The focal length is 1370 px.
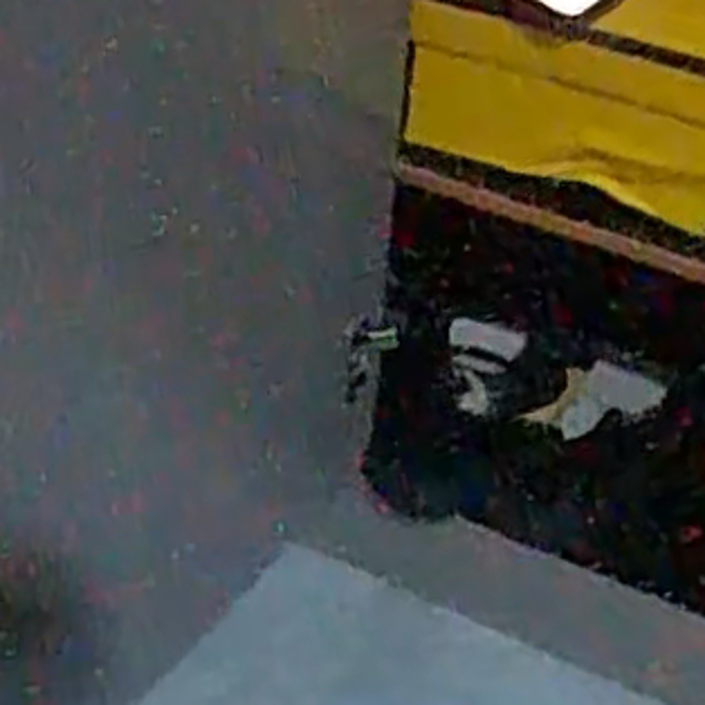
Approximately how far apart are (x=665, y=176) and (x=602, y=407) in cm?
15.1

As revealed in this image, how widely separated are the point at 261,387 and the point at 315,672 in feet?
0.62

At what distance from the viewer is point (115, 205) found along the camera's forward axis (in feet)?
2.42

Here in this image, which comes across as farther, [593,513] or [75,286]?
[593,513]

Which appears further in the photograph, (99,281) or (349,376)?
(349,376)

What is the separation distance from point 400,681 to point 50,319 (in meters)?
0.34

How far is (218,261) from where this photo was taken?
807mm

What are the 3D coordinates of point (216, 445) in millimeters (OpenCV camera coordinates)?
(-84, 57, 836)

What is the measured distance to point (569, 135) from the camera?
0.76 meters

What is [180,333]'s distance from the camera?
0.80 meters

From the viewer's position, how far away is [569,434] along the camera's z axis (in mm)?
850

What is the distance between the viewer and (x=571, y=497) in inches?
33.73

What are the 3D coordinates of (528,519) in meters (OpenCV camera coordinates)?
(0.106, 0.102, 0.872)

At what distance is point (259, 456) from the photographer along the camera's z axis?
2.866 ft

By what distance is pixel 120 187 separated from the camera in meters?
0.74

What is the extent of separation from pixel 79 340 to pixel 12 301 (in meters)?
0.05

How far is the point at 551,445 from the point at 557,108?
216 millimetres

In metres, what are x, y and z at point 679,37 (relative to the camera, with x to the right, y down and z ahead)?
(0.159, -0.156, 0.688)

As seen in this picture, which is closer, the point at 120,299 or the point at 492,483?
the point at 120,299

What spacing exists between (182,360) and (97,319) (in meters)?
0.06

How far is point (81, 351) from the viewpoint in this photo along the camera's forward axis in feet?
2.55
